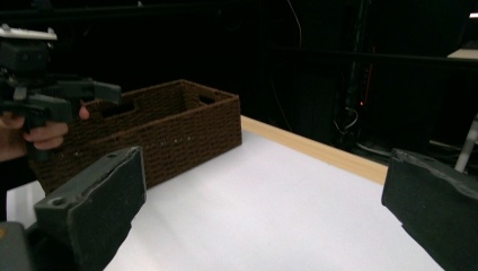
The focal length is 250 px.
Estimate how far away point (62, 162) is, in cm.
35.7
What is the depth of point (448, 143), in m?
1.667
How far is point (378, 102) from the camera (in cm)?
148.4
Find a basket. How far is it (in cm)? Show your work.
Location: (162, 132)
Edge pixels: (30, 167), (239, 114)
Span in the image = √((239 − 30)² + (167 − 114)²) = 216 px
Physical span ≈ 37.2 cm
Depth = focal length × physical span / span in the image = 250 × 37.2 / 216 = 43.1 cm
